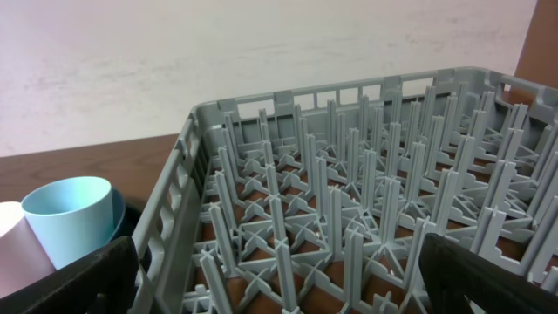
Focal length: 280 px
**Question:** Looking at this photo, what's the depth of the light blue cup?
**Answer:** 10.3 in

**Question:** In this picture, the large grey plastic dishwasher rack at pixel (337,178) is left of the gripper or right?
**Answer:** Right

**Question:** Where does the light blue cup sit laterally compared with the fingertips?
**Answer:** 7.5 in to the left

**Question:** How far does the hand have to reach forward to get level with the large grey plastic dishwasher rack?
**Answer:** 11.2 in

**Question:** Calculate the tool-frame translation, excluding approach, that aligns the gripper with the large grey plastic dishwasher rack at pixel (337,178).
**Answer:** 3.4 in to the right; 5.0 in down

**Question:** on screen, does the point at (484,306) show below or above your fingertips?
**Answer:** Below

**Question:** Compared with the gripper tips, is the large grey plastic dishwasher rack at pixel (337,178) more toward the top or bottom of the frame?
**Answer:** Top

